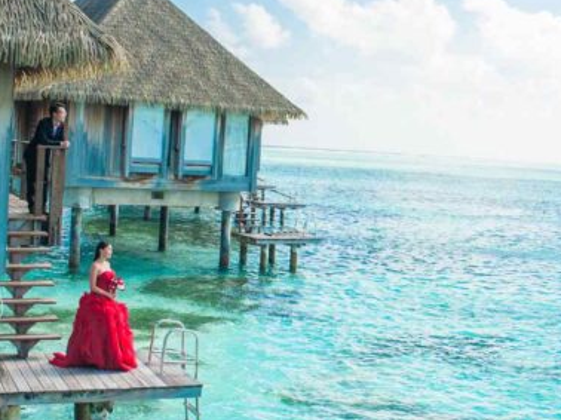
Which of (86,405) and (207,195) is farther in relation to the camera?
(207,195)

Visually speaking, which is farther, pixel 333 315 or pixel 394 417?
pixel 333 315

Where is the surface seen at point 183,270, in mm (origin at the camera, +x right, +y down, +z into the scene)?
(-2687, 1683, 24328)

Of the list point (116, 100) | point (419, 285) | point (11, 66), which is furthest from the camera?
point (419, 285)

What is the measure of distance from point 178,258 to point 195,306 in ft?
23.6

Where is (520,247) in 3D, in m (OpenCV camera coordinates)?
(10.97, 1.70, 39.24)

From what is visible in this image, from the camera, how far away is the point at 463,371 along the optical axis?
15781mm

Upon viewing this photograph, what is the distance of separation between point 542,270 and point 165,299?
16.4 m

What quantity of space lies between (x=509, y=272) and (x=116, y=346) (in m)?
23.1

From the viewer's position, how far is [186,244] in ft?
100

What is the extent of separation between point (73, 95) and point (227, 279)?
667 cm

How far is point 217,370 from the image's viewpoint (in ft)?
47.8

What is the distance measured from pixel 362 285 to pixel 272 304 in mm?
4919

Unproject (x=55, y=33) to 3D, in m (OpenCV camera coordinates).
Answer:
(-2.25, -1.78, 8.77)

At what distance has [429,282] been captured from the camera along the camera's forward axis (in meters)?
26.4

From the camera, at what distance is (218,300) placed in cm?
2046

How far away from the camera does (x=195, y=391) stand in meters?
9.03

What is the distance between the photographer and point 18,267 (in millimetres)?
9905

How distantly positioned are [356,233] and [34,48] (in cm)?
3301

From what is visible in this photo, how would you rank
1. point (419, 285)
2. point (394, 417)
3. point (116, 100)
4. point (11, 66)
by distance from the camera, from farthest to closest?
point (419, 285)
point (116, 100)
point (394, 417)
point (11, 66)

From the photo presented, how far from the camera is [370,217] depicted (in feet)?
172

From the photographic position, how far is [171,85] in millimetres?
20864

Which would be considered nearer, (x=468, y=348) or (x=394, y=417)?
(x=394, y=417)
